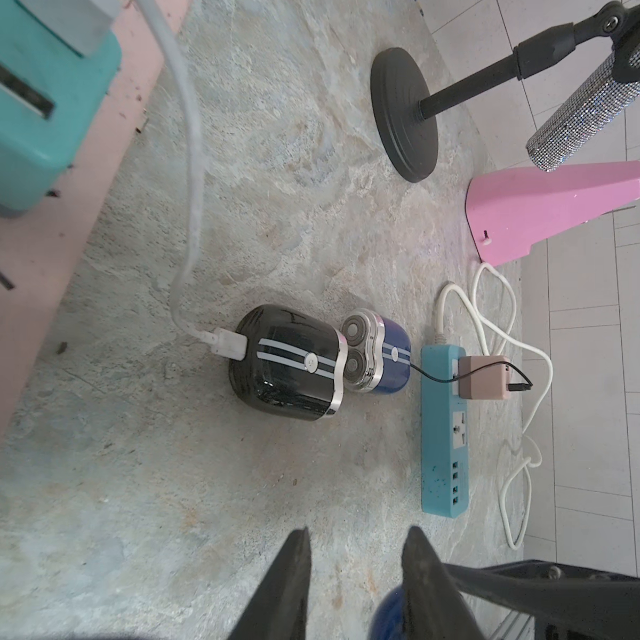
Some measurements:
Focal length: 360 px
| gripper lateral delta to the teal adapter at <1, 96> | 0.08 m left |
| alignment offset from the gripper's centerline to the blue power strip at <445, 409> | 0.08 m right, then 0.13 m down |
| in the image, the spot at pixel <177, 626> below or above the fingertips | Below |
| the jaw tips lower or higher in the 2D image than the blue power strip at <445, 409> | Lower |
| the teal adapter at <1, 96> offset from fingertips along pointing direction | 0.03 m |
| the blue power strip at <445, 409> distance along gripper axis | 0.21 m |
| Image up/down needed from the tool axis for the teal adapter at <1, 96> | Up |
